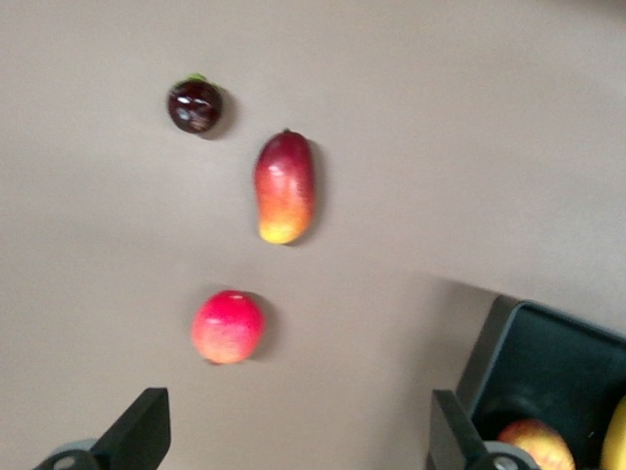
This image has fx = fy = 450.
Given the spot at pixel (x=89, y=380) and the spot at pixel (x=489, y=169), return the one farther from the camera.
The spot at pixel (x=89, y=380)
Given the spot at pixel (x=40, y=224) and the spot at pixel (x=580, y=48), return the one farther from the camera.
The spot at pixel (x=40, y=224)
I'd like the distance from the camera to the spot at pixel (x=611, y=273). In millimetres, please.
Around 454 mm
